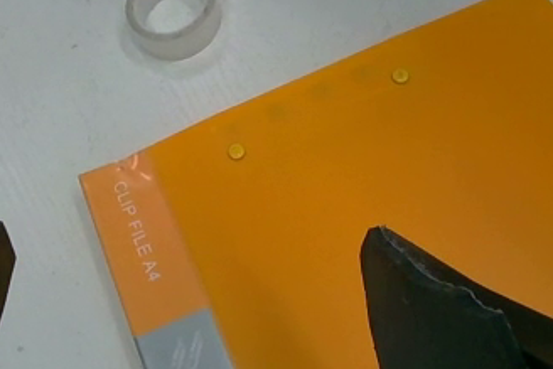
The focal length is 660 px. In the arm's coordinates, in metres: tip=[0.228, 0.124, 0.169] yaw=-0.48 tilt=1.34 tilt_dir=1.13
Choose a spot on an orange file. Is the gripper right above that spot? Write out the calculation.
Orange file: pixel (432, 228)
Going straight down, the gripper lands at: (254, 356)
Error right in the image ≈ 0.079 m
Error up in the image ≈ 0.052 m
Image right, in the arm's axes = (cos(yaw), sin(yaw)) = (cos(-0.48), sin(-0.48)) = (0.887, -0.462)
Image up, in the arm's axes = (-sin(yaw), cos(yaw)) = (0.462, 0.887)
Move = error right · image right + error up · image up = 0.079 · (0.887, -0.462) + 0.052 · (0.462, 0.887) = (0.094, 0.010) m
Target = tip + move = (0.228, 0.124) + (0.094, 0.010) = (0.322, 0.134) m
Length of the move = √(0.094² + 0.010²) = 0.095 m
Lined up (within 0.02 m)? 0.095 ≥ 0.02, so no
